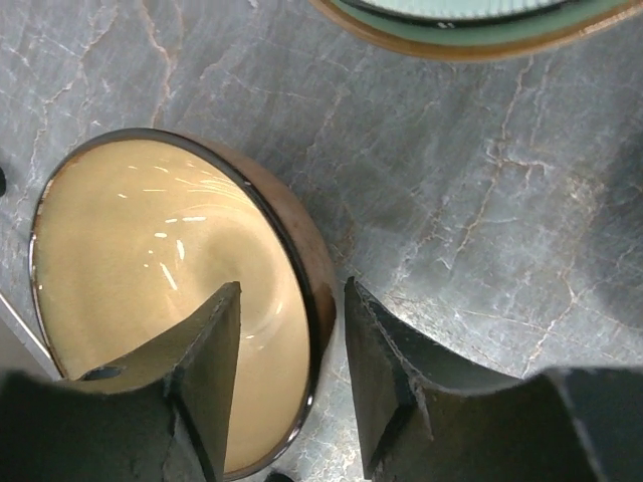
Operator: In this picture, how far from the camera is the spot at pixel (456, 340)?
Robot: Roughly 17.8 cm from the viewpoint.
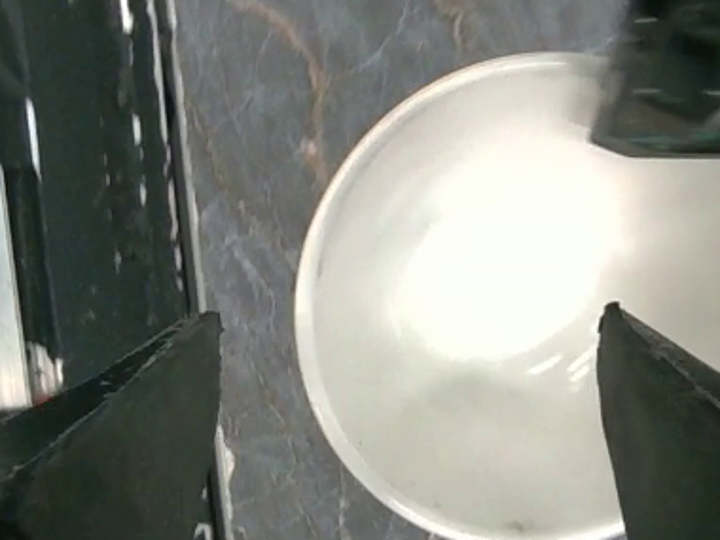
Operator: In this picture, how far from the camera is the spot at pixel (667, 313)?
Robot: Roughly 21.1 cm from the viewpoint.
